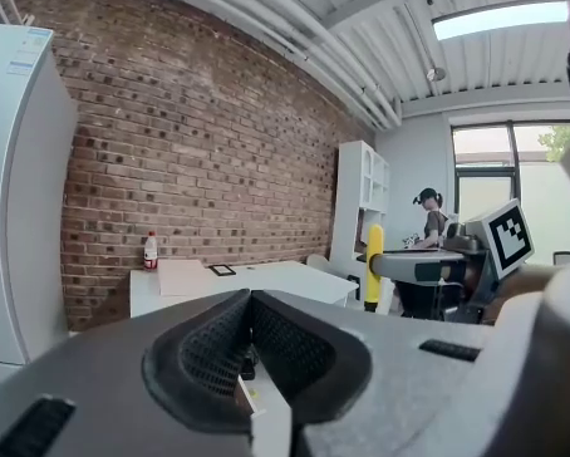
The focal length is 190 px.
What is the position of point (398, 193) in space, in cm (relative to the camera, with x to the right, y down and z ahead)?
(163.7, -44.2, 258.7)

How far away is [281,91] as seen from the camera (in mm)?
1329

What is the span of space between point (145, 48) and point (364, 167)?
2.039 m

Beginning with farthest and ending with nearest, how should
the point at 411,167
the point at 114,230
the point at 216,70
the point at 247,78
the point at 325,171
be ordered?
the point at 411,167 → the point at 325,171 → the point at 247,78 → the point at 216,70 → the point at 114,230

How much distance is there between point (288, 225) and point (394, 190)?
1922mm

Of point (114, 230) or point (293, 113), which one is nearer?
point (114, 230)

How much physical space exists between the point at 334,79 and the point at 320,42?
46.9 centimetres

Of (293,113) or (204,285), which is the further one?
(293,113)

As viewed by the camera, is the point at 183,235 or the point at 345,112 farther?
the point at 345,112

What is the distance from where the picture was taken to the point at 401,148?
8.191ft

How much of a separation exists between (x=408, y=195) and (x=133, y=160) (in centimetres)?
307.7

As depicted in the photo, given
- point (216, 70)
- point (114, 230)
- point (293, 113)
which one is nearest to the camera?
point (114, 230)

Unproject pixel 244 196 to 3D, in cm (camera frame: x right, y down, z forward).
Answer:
(-27.5, -21.7, 125.2)

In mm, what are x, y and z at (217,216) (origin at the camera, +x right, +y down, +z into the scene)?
(-420, -69, 1138)

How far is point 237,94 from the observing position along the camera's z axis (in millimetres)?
1066

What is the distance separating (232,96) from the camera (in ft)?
3.416

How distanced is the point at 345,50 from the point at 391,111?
44.76 inches

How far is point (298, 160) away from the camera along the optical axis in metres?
1.575

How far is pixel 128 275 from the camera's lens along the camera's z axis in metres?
0.804

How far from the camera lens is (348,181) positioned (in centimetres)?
184.5

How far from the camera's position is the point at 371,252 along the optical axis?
0.803 ft

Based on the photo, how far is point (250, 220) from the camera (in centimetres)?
132.4

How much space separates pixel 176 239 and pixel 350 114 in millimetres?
2454
